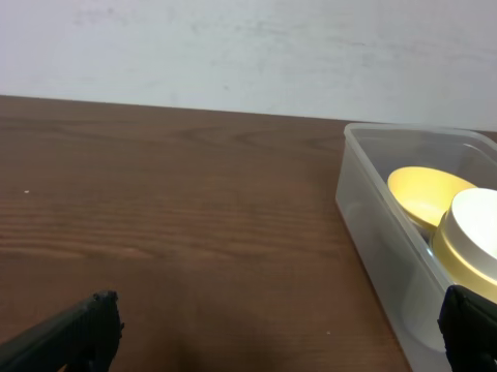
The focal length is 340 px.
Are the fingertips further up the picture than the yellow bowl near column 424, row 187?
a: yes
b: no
b
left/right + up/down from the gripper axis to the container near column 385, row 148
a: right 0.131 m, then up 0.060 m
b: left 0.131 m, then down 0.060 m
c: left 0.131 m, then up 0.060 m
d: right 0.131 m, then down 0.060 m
d
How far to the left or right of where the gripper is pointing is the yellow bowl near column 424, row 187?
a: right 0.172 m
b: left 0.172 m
a
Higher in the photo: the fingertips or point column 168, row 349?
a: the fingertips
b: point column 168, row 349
a
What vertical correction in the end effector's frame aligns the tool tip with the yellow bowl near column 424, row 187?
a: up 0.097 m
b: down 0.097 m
b
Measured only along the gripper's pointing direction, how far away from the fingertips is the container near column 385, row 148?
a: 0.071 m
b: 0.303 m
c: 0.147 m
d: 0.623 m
b
